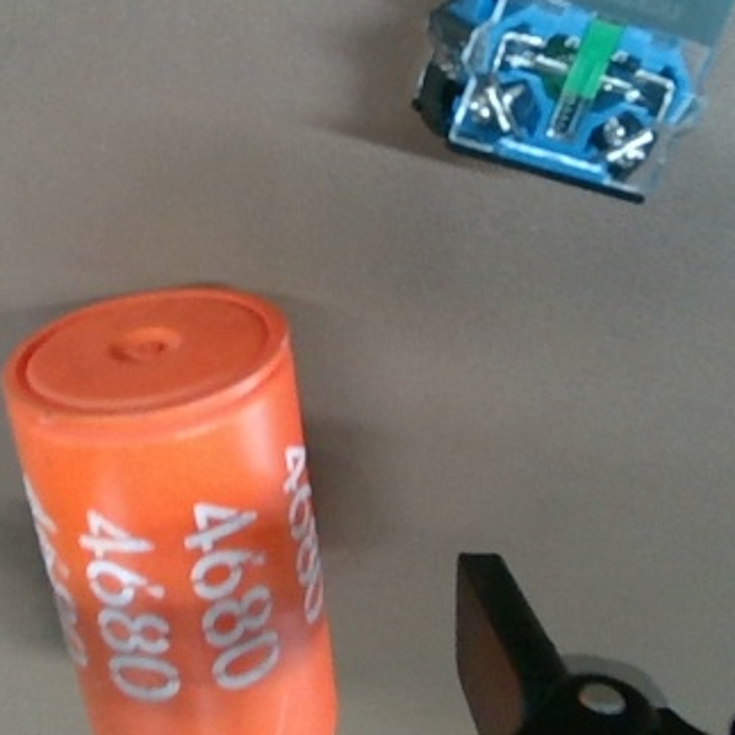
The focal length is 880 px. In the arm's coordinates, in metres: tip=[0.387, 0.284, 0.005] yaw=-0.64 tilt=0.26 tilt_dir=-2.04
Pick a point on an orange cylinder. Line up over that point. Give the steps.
Orange cylinder: pixel (183, 542)
Spot straight below the gripper: (202, 577)
Gap right in the image ≈ -0.001 m
Gap up in the image ≈ 0.029 m
Image right, in the arm's axes = (cos(yaw), sin(yaw)) = (cos(-0.64), sin(-0.64)) = (0.802, -0.597)
Image up, in the arm's axes = (-sin(yaw), cos(yaw)) = (0.597, 0.802)
Move = gap right × image right + gap up × image up = -0.001 × (0.802, -0.597) + 0.029 × (0.597, 0.802) = (0.017, 0.024) m
New position = tip + move = (0.387, 0.284) + (0.017, 0.024) = (0.404, 0.308) m
Distance to move = √(0.017² + 0.024²) = 0.029 m
Lined up before moving (within 0.02 m)? 0.029 ≥ 0.02, so no
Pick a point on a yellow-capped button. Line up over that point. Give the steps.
Yellow-capped button: pixel (592, 30)
Spot straight below the gripper: (202, 577)
Gap right in the image ≈ 0.060 m
Gap up in the image ≈ 0.099 m
Image right, in the arm's axes = (cos(yaw), sin(yaw)) = (cos(-0.64), sin(-0.64)) = (0.802, -0.597)
Image up, in the arm's axes = (-sin(yaw), cos(yaw)) = (0.597, 0.802)
Move = gap right × image right + gap up × image up = 0.060 × (0.802, -0.597) + 0.099 × (0.597, 0.802) = (0.107, 0.044) m
New position = tip + move = (0.387, 0.284) + (0.107, 0.044) = (0.494, 0.328) m
Distance to move = √(0.107² + 0.044²) = 0.116 m
Lined up before moving (within 0.02 m)? 0.116 ≥ 0.02, so no
